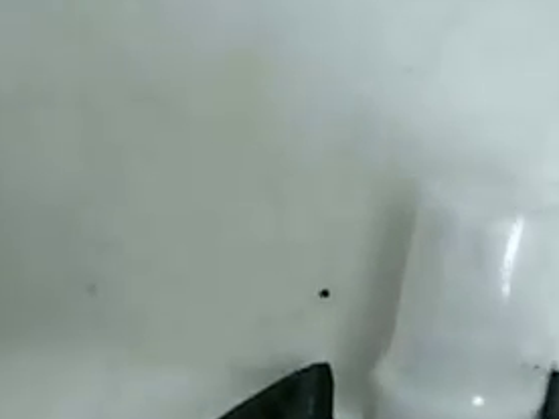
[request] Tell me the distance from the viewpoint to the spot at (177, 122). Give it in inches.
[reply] 4.9 inches
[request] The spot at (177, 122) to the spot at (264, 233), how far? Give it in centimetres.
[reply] 1.9 centimetres
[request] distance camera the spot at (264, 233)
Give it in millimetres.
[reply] 128 millimetres
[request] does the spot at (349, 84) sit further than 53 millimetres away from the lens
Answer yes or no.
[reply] yes
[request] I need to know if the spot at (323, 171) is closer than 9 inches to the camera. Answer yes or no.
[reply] yes
